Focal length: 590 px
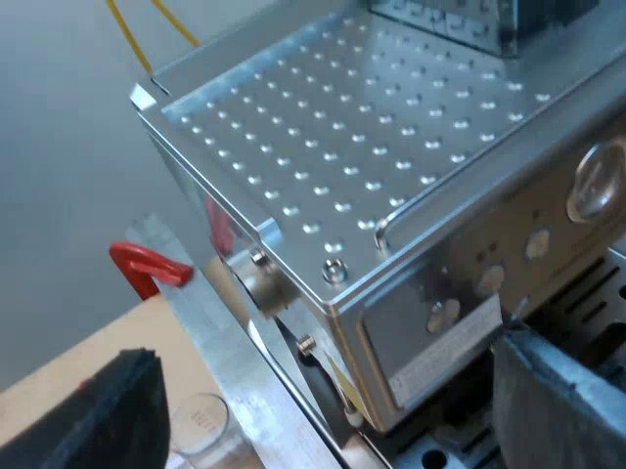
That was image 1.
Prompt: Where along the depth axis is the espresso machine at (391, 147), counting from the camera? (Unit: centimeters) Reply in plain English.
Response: Looks like 28.8 cm.

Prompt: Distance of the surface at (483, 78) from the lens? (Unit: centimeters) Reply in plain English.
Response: Roughly 30.6 cm from the viewpoint.

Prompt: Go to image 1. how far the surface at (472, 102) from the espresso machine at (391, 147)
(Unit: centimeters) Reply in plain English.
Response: Close to 4.8 cm.

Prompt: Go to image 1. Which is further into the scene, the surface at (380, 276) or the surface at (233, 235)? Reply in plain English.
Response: That would be the surface at (233, 235).

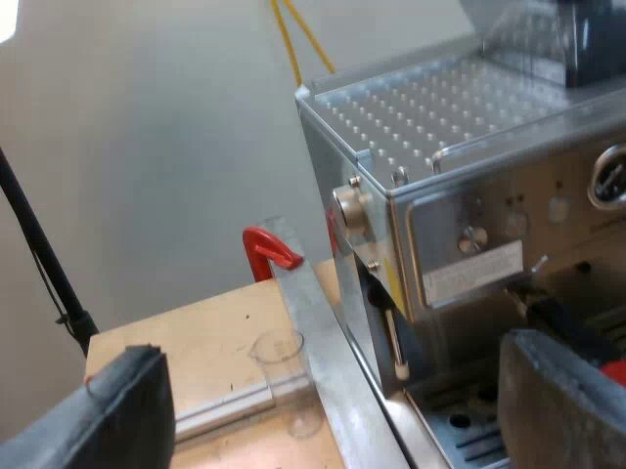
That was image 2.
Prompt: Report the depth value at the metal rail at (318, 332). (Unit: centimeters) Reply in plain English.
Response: Looks like 67.4 cm.

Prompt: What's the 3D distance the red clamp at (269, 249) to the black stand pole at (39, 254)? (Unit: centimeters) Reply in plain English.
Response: About 41.9 cm apart.

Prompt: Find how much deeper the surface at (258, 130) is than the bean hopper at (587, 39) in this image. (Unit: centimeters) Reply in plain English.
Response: Estimated 74.7 cm.

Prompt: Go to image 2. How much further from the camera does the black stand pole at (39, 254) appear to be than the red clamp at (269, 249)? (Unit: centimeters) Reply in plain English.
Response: Depth difference is 15.8 cm.

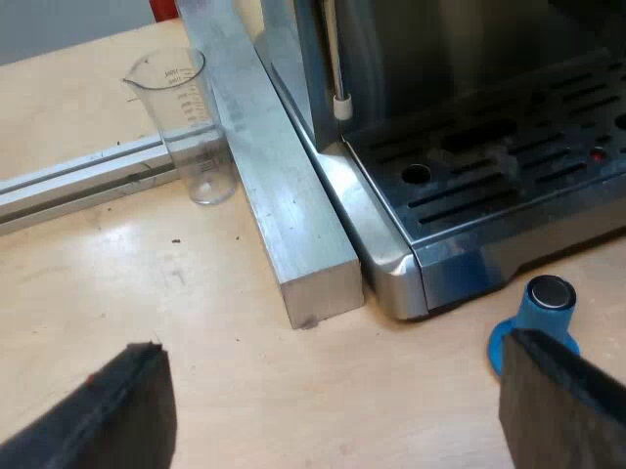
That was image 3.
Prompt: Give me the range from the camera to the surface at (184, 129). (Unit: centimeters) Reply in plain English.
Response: 41.9 cm from the camera.

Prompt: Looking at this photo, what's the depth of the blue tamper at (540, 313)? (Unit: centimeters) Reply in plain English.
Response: I'd estimate 30.0 cm.

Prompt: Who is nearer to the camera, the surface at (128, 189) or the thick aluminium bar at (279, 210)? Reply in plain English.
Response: the thick aluminium bar at (279, 210)

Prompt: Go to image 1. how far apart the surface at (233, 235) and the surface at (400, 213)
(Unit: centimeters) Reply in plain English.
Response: They're about 10.6 cm apart.

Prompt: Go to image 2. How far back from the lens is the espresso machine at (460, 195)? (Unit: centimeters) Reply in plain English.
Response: 35.7 cm from the camera.

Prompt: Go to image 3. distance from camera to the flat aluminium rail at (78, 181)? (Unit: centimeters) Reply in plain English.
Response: Somewhere near 47.2 cm.

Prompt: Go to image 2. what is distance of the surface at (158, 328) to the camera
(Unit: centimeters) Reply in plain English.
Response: The camera is 83.7 cm from the surface at (158, 328).

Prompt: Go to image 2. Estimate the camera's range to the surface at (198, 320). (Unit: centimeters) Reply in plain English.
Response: The camera is 83.3 cm from the surface at (198, 320).

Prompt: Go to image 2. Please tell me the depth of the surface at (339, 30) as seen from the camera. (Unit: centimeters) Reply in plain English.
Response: Estimated at 112.6 cm.

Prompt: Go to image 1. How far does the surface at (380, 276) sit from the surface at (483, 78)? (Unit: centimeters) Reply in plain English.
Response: I get 13.4 cm.

